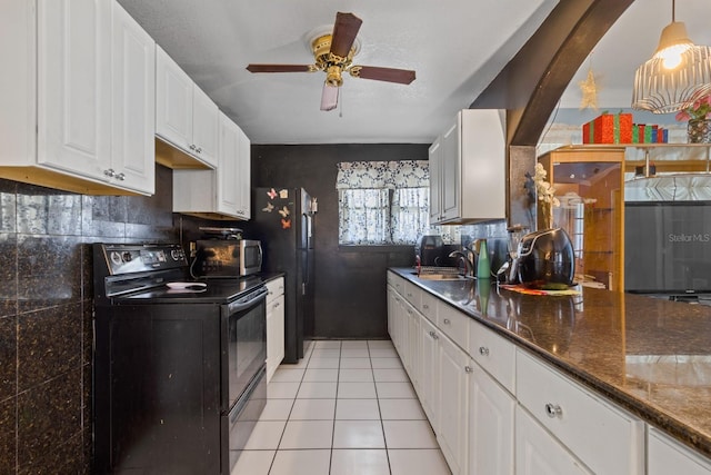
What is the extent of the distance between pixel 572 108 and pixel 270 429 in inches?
134

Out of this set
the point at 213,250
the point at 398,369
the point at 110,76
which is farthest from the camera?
the point at 398,369

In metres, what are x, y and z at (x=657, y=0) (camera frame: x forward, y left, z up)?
(1.93, -1.60, 1.25)

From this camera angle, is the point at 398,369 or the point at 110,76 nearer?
the point at 110,76

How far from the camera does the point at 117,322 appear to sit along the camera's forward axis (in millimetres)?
1730

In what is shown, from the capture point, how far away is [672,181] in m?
2.83

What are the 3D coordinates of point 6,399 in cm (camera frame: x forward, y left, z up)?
(133, 127, -59)

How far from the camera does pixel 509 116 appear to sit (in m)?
2.48

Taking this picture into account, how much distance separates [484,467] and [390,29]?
219cm

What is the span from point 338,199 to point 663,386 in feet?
12.6

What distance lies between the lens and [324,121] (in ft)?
11.9

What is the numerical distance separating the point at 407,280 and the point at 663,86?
1.96 m

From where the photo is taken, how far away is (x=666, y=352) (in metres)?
0.86

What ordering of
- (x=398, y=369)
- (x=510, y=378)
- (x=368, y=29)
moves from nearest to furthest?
(x=510, y=378) < (x=368, y=29) < (x=398, y=369)

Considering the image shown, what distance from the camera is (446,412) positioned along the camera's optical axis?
1.77 metres

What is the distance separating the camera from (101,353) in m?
1.73

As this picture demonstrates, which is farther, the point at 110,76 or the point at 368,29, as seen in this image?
the point at 368,29

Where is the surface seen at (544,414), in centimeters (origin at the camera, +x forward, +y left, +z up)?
(92, -48, -45)

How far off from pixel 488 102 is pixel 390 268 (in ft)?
6.48

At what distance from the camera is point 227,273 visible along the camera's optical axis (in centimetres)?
276

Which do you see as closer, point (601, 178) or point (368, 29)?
point (368, 29)

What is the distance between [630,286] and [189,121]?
3258 millimetres

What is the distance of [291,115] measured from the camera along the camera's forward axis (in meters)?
3.46
